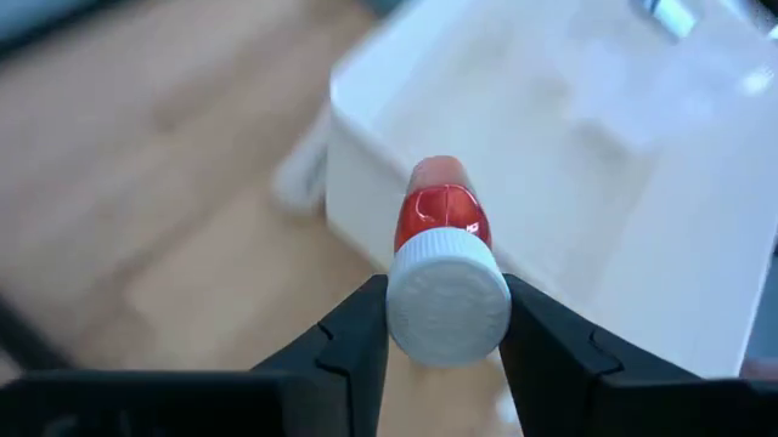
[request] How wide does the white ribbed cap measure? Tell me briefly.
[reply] The white ribbed cap is approximately 2.8 centimeters in width.
